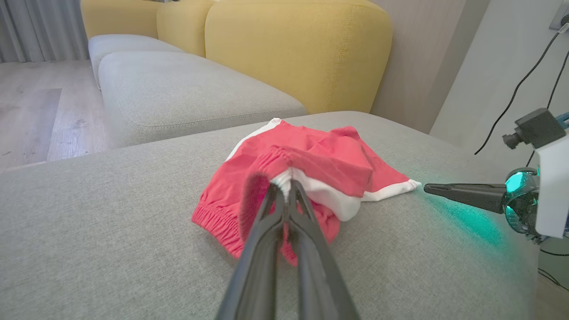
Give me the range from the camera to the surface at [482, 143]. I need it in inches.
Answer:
34.6 inches.
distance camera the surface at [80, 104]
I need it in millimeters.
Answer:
1365 millimeters.
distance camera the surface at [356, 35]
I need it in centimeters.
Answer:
68.0 centimeters.
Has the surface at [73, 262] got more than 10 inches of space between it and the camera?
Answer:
No.
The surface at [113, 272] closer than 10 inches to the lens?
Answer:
Yes.
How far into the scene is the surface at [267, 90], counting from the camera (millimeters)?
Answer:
797 millimeters.
